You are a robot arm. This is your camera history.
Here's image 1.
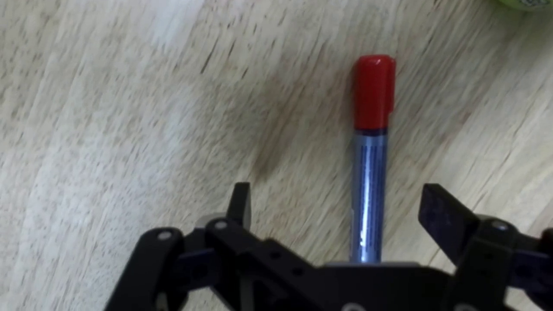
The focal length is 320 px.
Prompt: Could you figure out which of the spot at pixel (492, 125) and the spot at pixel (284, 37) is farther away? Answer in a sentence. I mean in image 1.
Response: The spot at pixel (492, 125) is farther.

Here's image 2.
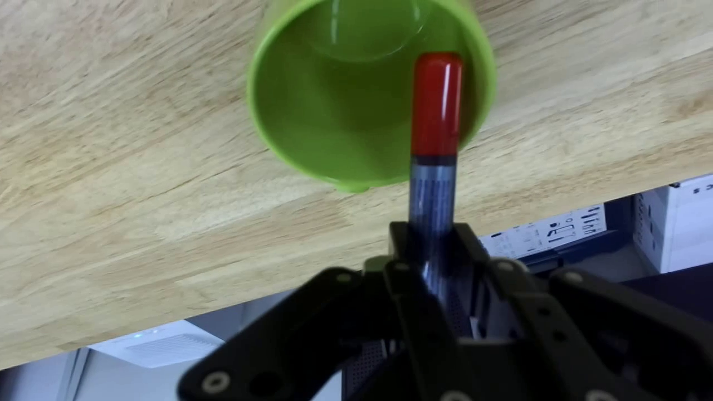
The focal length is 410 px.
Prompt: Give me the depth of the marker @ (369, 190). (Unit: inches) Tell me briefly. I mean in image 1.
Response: Depth: 6.9 in.

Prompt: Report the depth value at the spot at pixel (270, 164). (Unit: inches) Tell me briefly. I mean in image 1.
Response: Maybe 7.0 in.

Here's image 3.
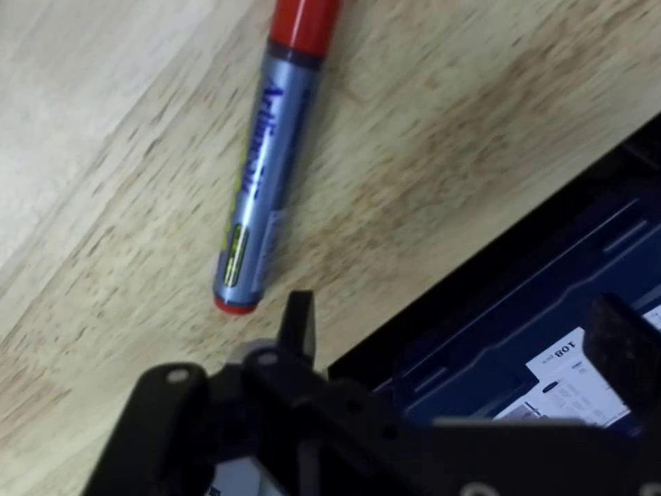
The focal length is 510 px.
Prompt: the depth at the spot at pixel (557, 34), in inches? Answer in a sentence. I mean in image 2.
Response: I'd estimate 8.9 in.

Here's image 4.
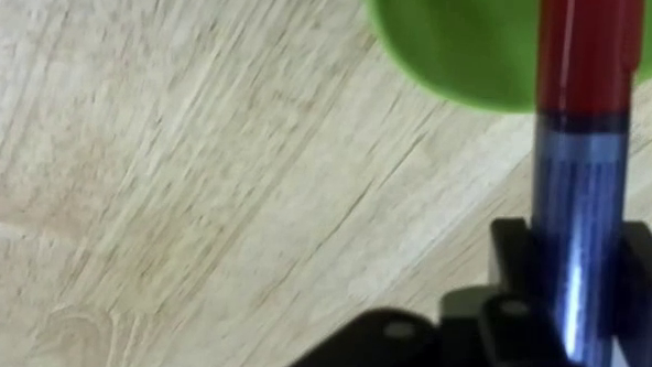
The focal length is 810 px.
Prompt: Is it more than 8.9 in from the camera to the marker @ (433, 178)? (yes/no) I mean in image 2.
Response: no

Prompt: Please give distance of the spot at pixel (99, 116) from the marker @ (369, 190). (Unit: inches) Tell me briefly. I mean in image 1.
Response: Around 5.7 in.

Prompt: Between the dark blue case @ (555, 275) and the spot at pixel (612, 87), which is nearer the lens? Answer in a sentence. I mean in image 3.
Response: The spot at pixel (612, 87) is nearer.

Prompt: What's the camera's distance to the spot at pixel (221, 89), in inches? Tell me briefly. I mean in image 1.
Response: 6.3 in or so.

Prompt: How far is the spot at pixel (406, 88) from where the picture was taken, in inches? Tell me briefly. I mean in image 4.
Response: Looks like 12.3 in.

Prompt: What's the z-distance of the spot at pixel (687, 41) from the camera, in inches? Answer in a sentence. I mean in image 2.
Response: The depth is 9.0 in.

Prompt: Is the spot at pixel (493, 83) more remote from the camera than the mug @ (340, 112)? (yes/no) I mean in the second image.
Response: no

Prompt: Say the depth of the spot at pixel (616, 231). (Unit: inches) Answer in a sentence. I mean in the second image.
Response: It's roughly 29.4 in from the lens.

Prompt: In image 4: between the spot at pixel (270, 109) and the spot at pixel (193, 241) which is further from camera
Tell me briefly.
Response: Farther: the spot at pixel (193, 241)

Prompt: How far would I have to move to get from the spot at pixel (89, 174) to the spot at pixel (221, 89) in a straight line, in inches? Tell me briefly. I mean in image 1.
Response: Estimated: 3.2 in.

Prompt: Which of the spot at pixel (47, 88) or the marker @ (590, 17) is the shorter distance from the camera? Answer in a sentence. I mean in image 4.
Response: The nearer one is the marker @ (590, 17).

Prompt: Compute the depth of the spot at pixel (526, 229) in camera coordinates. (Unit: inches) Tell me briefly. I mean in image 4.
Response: Depth: 6.2 in.

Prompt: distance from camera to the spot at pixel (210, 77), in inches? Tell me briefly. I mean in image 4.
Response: About 11.8 in from the camera.

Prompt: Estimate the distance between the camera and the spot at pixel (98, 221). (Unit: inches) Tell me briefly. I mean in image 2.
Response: Close to 13.6 in.

